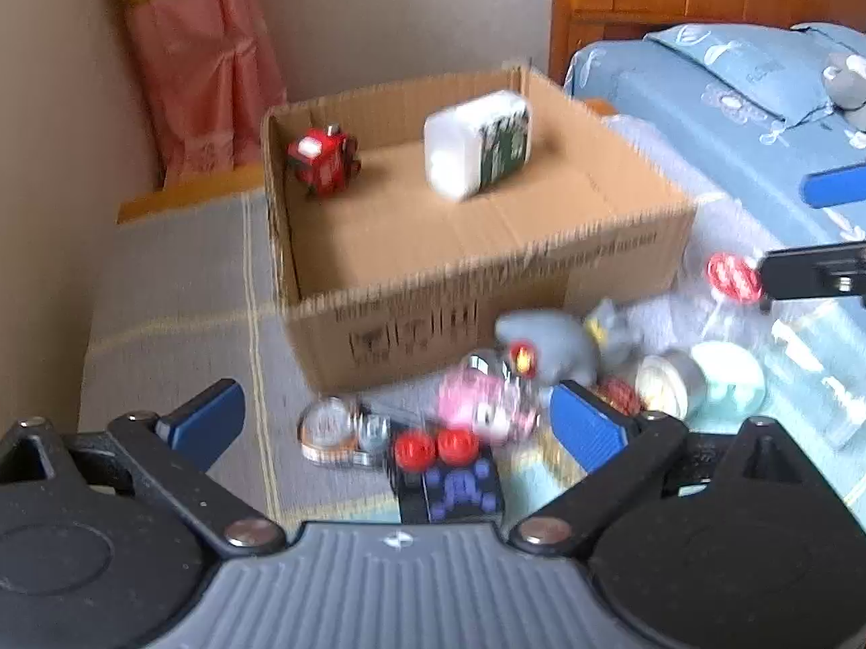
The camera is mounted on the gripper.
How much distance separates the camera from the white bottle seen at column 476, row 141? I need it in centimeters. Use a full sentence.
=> The white bottle seen at column 476, row 141 appears at a camera distance of 35.5 cm.
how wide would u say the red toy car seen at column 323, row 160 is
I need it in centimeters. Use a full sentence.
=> Width-wise, the red toy car seen at column 323, row 160 comes in at 5.4 cm.
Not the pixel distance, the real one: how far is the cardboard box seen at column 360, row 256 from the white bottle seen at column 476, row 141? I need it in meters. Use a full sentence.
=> Taking depth into account, the cardboard box seen at column 360, row 256 and the white bottle seen at column 476, row 141 are 0.119 m apart.
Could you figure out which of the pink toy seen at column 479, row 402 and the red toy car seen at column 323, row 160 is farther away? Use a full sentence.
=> Measured from the camera, the farther of the pink toy seen at column 479, row 402 and the red toy car seen at column 323, row 160 is the red toy car.
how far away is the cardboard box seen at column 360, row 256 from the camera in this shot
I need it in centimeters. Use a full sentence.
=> In this image, the depth of the cardboard box seen at column 360, row 256 is roughly 34.0 cm.
